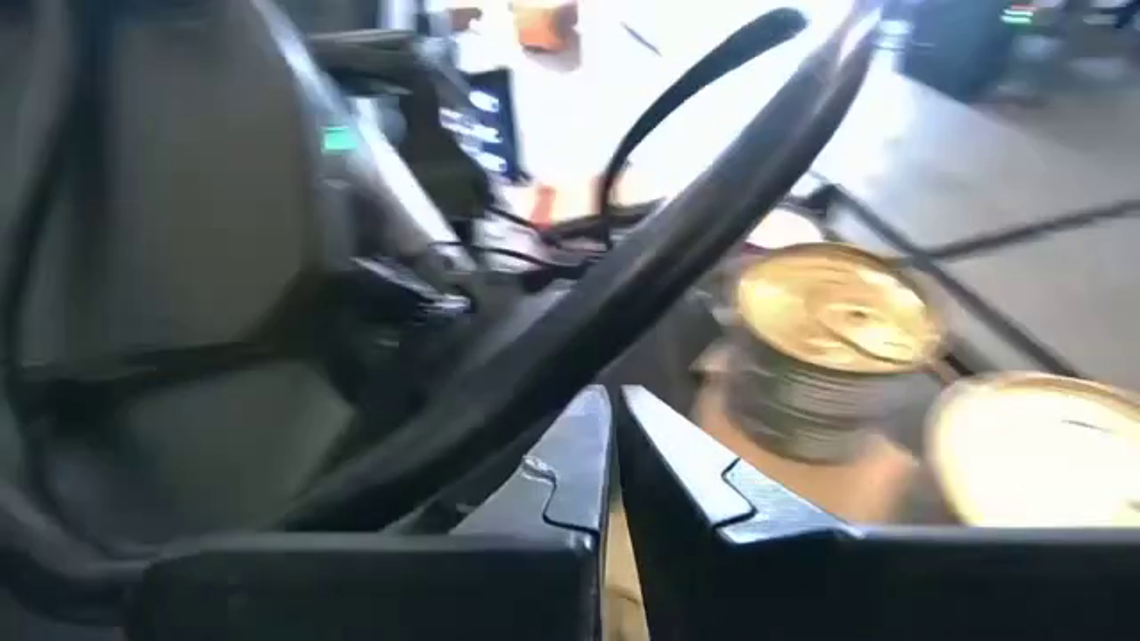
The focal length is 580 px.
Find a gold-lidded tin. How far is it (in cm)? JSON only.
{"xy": [838, 332], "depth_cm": 24.4}
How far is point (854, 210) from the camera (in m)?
2.161
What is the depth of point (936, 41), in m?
2.837
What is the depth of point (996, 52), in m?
2.680
